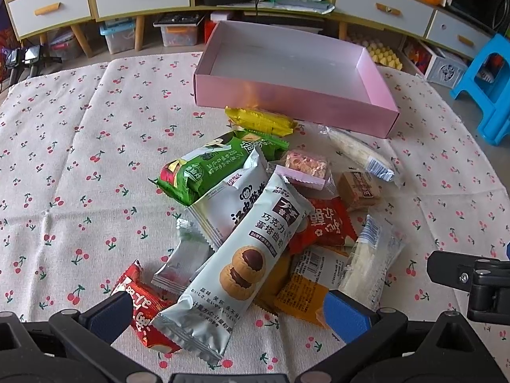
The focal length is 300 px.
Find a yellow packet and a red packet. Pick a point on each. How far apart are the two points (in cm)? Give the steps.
Yellow packet: at (320, 267), depth: about 22.7 cm
Red packet: at (328, 225), depth: about 23.1 cm
Difference in the image plane: about 3.4 cm
Depth difference = 23.1 - 22.7 = 0.4 cm
Straight-line distance = sqrt(difference in the image plane^2 + depth difference^2) = sqrt(3.4^2 + 0.4^2) = 3.4 cm
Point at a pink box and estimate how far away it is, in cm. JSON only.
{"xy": [300, 75], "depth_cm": 39.3}
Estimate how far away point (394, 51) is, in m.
1.18
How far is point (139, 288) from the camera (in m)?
0.19
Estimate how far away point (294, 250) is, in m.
0.23
